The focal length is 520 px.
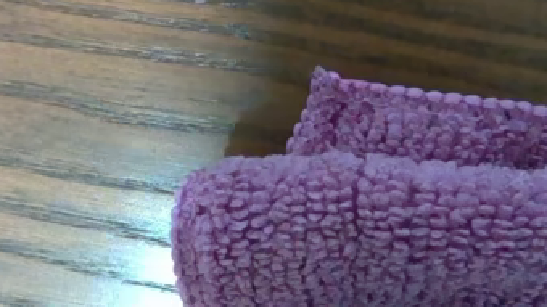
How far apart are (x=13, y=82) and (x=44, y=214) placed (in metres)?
0.02

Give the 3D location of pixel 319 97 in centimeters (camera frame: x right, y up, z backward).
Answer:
(0.7, 0.9, -8.4)

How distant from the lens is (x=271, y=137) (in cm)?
8.9

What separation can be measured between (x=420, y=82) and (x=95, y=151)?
0.188ft

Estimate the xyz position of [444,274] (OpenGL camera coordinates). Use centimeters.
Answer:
(2.5, -1.8, -7.5)

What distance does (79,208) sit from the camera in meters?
0.10

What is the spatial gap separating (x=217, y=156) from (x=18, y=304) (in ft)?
0.17

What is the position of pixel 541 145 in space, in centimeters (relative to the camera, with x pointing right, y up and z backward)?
(4.2, 0.1, -7.9)

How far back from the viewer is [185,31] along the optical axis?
0.09m

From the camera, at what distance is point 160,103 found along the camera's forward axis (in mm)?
91

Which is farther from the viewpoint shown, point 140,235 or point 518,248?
point 140,235

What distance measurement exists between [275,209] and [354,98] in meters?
0.02

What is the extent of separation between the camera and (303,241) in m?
0.08

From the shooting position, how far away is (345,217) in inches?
2.94

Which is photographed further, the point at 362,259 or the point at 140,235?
the point at 140,235

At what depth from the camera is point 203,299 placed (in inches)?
3.24

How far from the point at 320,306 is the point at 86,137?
0.05m

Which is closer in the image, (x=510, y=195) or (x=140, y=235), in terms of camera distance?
(x=510, y=195)

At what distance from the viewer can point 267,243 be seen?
0.251 feet

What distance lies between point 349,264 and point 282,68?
33mm

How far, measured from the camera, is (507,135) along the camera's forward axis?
0.261 ft
